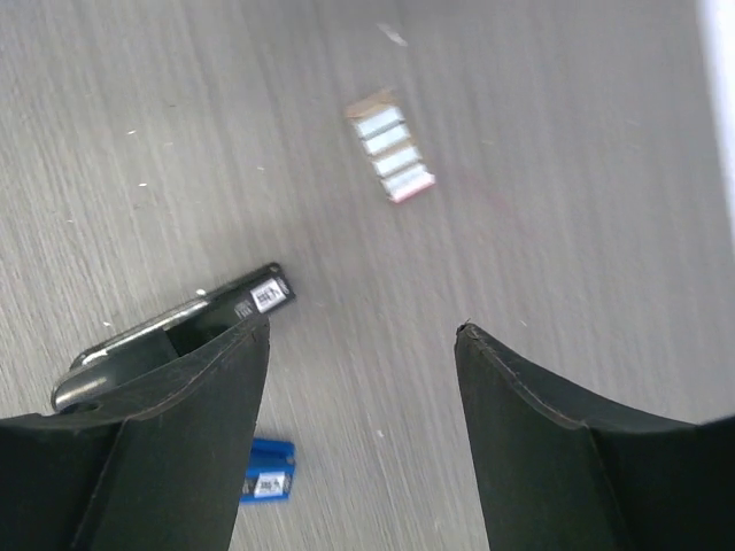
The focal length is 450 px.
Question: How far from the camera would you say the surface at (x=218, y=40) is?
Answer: 12.1 in

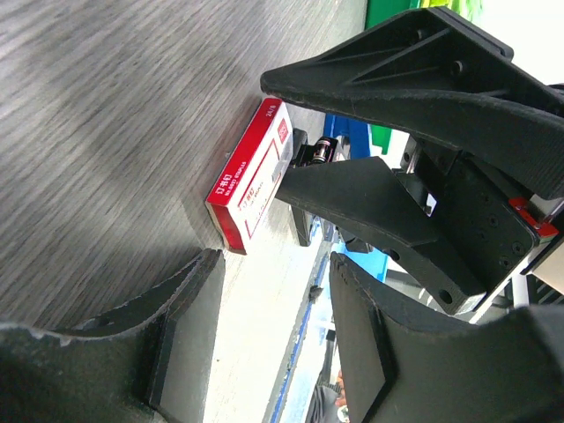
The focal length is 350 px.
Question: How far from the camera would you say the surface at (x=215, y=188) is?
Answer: 5.6 in

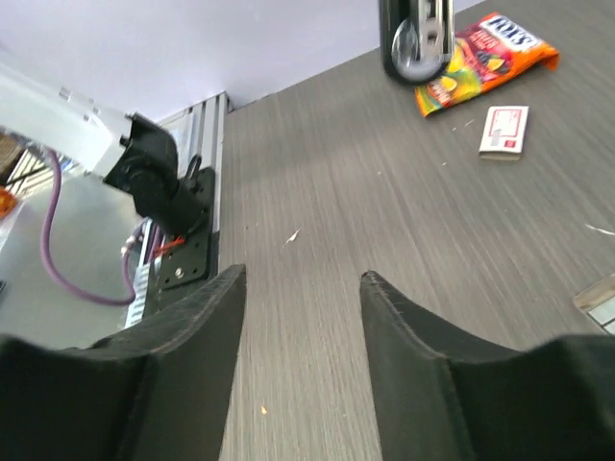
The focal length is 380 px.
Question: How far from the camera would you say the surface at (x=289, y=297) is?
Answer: 15.4 in

